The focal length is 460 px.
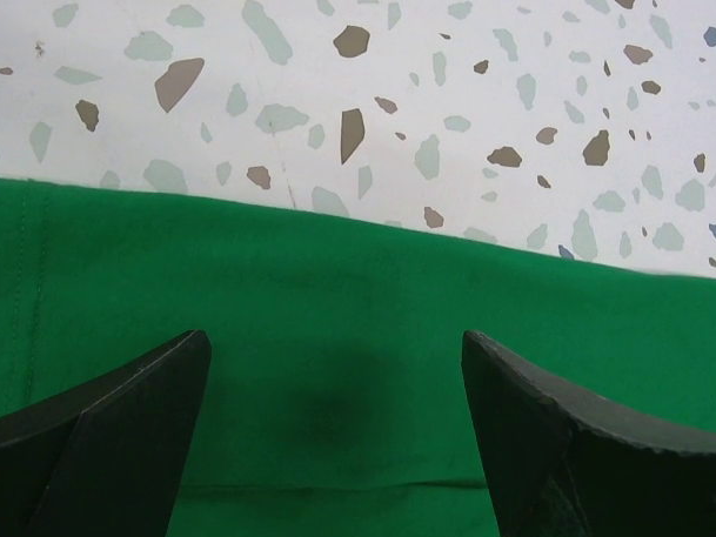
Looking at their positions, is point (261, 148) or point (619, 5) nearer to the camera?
point (261, 148)

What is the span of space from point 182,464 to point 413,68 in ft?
0.621

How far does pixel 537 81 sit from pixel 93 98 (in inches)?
8.15

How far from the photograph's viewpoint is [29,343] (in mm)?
153

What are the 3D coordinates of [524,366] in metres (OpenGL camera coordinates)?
(0.040, -0.023, -0.109)

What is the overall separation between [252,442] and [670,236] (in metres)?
0.238

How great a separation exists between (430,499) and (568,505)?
12.1 centimetres

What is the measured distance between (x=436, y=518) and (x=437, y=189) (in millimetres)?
140

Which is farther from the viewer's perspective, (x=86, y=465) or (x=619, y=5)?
(x=619, y=5)

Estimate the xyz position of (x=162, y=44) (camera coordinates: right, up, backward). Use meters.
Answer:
(-0.079, 0.091, -0.184)

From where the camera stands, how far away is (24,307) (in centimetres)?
15.4

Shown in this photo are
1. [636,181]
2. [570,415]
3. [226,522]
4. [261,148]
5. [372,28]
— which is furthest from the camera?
[636,181]

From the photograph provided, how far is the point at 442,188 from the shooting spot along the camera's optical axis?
211 mm

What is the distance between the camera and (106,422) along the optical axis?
87 mm

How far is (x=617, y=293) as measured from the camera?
8.88 inches

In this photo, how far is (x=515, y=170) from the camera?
0.224 metres

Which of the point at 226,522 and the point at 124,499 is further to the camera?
the point at 226,522

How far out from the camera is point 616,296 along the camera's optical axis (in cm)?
22.5

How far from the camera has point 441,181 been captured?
212mm

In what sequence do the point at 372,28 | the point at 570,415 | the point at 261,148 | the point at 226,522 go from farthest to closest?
the point at 372,28 > the point at 261,148 > the point at 226,522 > the point at 570,415

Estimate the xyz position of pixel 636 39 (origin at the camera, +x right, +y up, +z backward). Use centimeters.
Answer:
(16.1, 13.2, -26.1)

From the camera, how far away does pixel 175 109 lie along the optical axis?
0.182 metres

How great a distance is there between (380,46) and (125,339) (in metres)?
0.167
